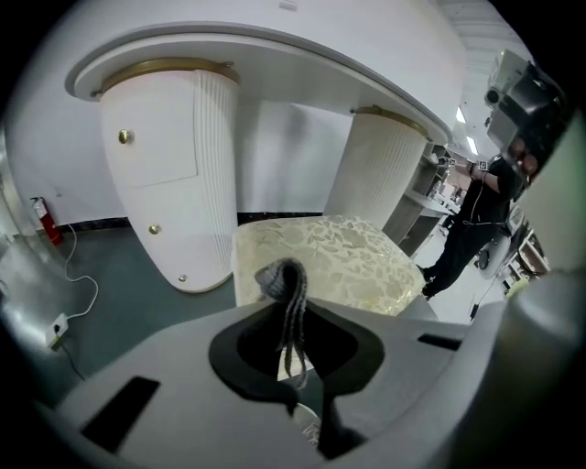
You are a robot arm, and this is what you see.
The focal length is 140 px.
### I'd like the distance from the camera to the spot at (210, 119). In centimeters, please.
approx. 22.1cm

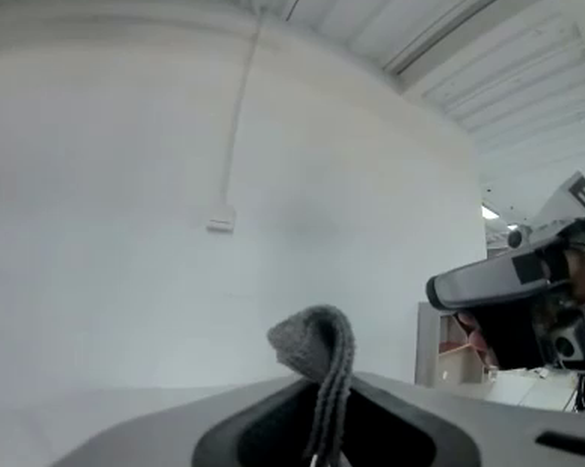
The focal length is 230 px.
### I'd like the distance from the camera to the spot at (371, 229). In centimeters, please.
approx. 101.8cm

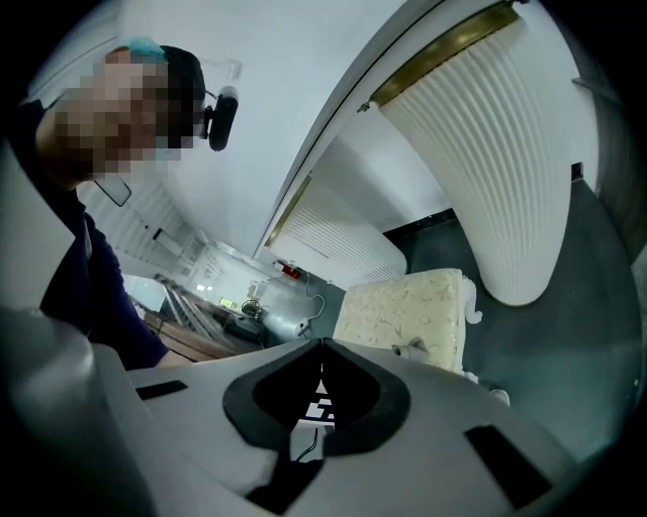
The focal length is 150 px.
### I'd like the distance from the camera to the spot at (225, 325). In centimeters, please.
approx. 197.7cm

